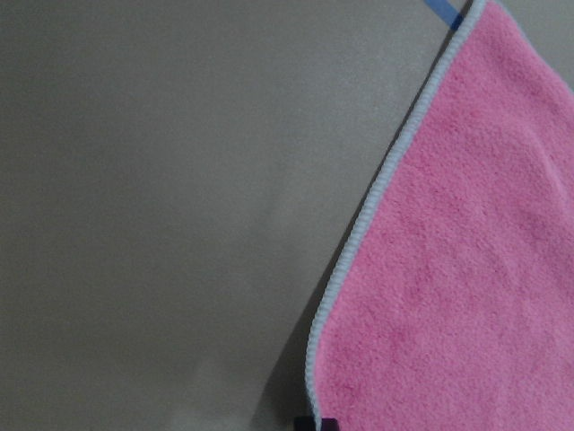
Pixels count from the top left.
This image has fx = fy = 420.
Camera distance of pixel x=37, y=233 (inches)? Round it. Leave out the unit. 5
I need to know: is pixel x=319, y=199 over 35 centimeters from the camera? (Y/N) N
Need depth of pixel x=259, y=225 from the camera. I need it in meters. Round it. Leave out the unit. 0.17
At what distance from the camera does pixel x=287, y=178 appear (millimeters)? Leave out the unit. 171
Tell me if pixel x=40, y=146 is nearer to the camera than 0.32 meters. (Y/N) Y
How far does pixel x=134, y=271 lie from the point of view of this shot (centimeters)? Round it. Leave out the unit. 15
